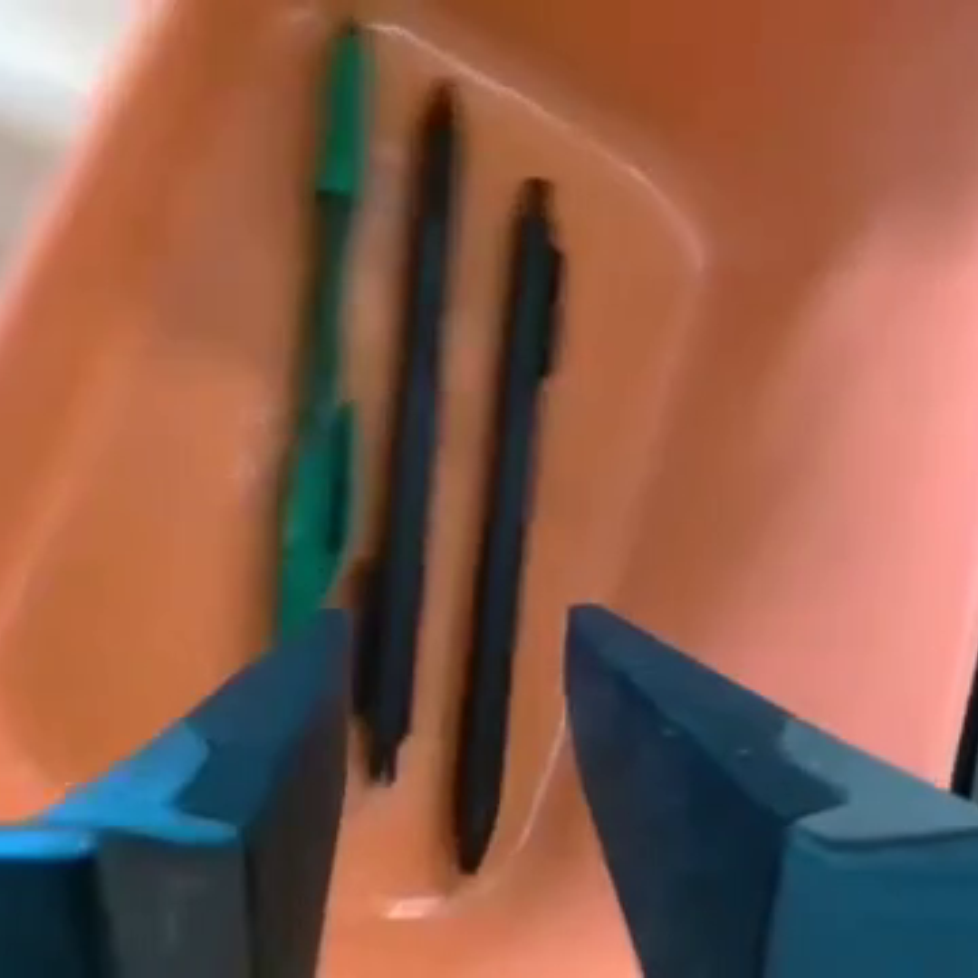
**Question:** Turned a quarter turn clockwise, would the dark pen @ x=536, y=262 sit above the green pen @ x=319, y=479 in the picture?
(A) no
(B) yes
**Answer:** (A) no

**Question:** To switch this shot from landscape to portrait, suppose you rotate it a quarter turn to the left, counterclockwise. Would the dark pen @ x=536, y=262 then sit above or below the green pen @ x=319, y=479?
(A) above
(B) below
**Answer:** (A) above

